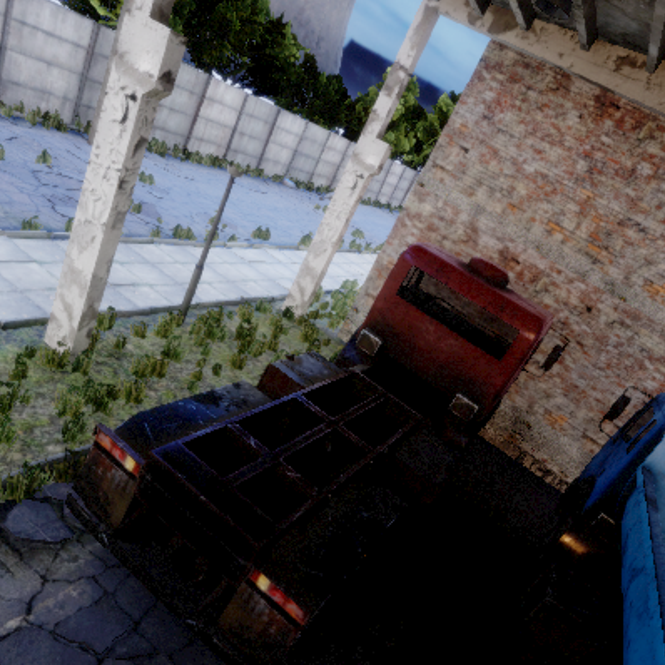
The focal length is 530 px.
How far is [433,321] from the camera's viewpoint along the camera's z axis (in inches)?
380

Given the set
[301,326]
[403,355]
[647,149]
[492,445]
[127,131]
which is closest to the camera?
[127,131]

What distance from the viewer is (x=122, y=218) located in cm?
786

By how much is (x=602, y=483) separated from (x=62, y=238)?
11.9 metres

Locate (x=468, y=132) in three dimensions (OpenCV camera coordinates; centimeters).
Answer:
(313, -448, 1285)

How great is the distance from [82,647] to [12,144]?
53.4ft

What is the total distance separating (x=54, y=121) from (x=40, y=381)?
16208 mm

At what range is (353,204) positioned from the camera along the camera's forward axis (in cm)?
1353

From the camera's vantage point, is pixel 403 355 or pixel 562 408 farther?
pixel 562 408

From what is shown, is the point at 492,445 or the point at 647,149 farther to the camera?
the point at 492,445

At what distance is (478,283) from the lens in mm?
9349

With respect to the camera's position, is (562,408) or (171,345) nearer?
(171,345)

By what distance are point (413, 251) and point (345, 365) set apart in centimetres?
246

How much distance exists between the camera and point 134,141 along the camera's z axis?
736 cm

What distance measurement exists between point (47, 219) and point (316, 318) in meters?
6.99

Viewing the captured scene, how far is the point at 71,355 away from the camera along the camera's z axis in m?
8.40

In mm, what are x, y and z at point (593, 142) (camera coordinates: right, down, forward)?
(5480, -3884, 11701)

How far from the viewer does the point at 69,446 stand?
6813 mm

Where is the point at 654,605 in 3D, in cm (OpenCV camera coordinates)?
(260, 221, 407)

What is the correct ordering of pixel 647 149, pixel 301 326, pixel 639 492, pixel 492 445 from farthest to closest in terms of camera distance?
pixel 301 326
pixel 492 445
pixel 647 149
pixel 639 492

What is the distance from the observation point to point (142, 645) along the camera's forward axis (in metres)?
4.86

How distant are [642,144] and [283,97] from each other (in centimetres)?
3385

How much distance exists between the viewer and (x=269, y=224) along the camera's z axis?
2297 centimetres
